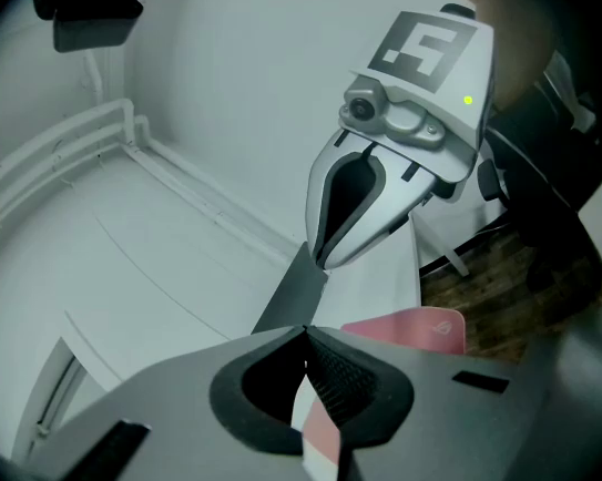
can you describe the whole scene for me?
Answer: the view is tilted, with white walls and white pipes running along the left side. a pale gripper fills the bottom edge, and a second one reaches in from the upper right above a white surface and a pinkish red item with a small logo. dark wood-look flooring and some dark, blurry shapes show on the right.
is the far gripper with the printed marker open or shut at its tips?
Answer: looks shut at the tips
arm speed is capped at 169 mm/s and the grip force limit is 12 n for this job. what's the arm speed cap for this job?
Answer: 169 mm/s
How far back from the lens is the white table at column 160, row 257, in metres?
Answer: 0.79 m
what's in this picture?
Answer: a wrist camera view of a gripper in the foreground, with another white and grey gripper carrying a square black and white marker across from it in a white-walled room.
